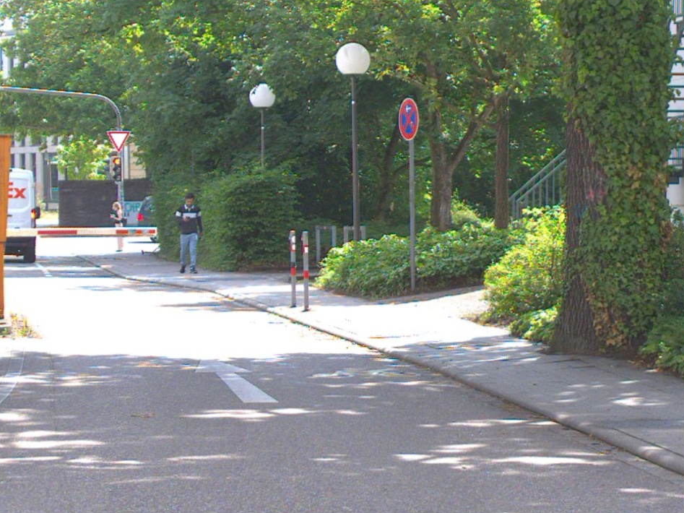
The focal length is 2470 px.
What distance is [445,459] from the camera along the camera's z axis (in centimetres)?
1383

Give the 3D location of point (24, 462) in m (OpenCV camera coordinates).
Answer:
(-1.72, 1.11, 13.45)

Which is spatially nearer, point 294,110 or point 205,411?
point 205,411

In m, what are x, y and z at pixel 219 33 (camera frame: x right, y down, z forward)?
(-3.45, -6.22, 69.54)

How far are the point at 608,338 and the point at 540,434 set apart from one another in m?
5.83

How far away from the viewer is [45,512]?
11.3 metres

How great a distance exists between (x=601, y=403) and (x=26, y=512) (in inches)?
255

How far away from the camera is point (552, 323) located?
2435 centimetres

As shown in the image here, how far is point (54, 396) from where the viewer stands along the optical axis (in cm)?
1764

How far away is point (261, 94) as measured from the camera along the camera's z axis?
56734mm

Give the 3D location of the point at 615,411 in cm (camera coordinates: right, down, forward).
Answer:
(182, 103, 1655)

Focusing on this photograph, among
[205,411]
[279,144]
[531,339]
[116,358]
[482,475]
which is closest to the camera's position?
[482,475]

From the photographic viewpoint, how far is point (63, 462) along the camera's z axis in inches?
533

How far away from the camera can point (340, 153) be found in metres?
61.9

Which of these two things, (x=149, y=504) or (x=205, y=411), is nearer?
(x=149, y=504)

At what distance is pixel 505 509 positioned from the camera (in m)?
11.7

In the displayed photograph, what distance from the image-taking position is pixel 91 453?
13981mm

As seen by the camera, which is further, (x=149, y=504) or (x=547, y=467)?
(x=547, y=467)

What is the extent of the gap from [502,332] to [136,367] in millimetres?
4921

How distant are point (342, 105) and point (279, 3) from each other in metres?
6.19

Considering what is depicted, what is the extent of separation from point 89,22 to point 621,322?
51.9m

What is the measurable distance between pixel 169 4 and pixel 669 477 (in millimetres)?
47707

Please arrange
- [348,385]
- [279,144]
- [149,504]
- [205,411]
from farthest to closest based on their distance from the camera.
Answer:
[279,144] → [348,385] → [205,411] → [149,504]
